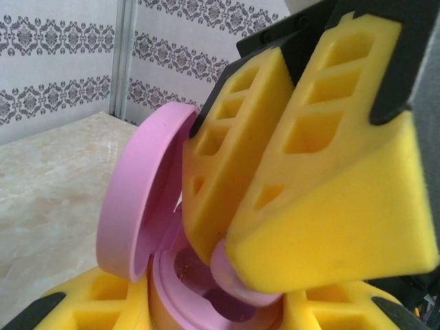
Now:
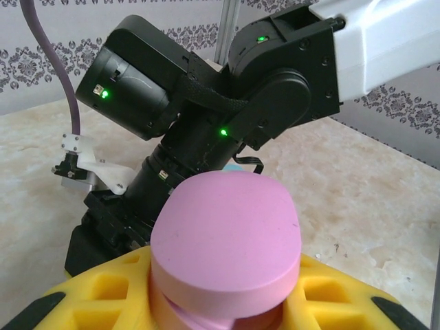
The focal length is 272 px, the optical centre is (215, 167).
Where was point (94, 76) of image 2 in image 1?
moved
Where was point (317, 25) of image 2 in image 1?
moved
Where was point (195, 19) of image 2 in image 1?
[82, 72]
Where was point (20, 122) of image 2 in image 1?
out of view
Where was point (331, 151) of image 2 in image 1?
hidden
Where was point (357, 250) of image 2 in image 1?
hidden
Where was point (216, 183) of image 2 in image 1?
moved
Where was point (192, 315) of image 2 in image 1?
moved
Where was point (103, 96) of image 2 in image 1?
moved
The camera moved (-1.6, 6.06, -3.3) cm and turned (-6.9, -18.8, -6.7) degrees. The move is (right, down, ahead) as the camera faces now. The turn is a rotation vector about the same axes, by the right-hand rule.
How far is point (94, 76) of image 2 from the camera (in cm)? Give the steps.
Match in image 1: it moved, so can't triangulate
Depth by eye ≈ 16.7 cm
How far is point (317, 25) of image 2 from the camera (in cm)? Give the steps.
Match in image 1: it moved, so can't triangulate
Depth by eye ≈ 15.4 cm
